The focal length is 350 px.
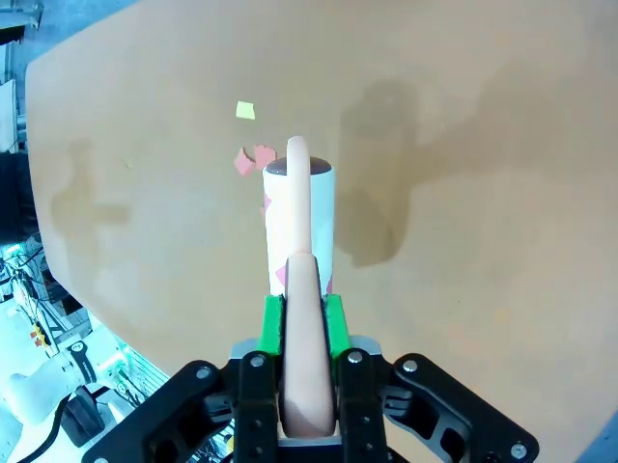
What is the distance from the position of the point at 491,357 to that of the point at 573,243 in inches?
4.37

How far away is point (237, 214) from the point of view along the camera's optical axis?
34.6 cm

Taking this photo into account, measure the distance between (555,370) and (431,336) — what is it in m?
0.112

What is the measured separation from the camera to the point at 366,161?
25.7 centimetres

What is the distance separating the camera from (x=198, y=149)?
34.9cm

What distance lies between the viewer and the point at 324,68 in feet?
0.820

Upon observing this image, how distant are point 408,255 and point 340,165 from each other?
0.088m

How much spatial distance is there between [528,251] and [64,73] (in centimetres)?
74.6

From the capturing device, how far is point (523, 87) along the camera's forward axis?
7.07 inches

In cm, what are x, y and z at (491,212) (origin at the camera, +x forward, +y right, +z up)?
(21.7, 12.4, 1.8)

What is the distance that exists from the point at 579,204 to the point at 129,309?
0.639 meters

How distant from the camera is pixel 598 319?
18.7 cm

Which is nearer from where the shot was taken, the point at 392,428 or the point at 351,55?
the point at 351,55

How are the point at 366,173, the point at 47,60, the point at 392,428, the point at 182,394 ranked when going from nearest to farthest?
the point at 182,394 → the point at 366,173 → the point at 392,428 → the point at 47,60

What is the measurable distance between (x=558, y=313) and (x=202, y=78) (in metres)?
0.379

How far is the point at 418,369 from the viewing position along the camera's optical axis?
0.102m

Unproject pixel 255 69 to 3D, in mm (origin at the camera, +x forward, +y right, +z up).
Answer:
(283, -48, 150)

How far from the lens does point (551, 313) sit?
0.208 meters

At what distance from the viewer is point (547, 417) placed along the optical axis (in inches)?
8.78

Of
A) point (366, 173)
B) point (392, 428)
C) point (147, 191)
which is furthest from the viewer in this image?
point (147, 191)

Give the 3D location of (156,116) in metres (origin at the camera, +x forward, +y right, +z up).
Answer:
(0.371, -0.182, 0.146)

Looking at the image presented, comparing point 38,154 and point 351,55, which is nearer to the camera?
point 351,55

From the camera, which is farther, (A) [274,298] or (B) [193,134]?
(B) [193,134]
